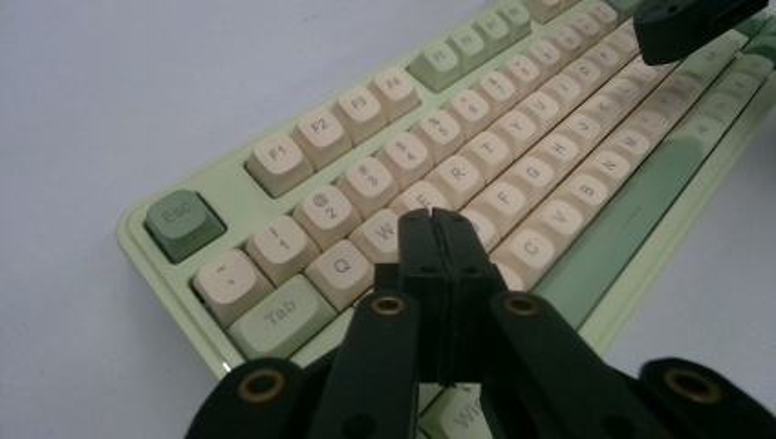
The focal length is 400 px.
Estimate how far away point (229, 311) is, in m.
0.115
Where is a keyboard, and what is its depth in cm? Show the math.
Position in the image: (518, 127)
Edge pixels: (137, 203), (731, 163)
Size in the image = √((731 − 137)² + (203 − 163)²) = 595 px
Real size ≈ 24.4 cm
Distance = focal length × real size / size in the image = 400 × 24.4 / 595 = 16.4 cm
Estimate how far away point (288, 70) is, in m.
0.218
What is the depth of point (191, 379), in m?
0.133
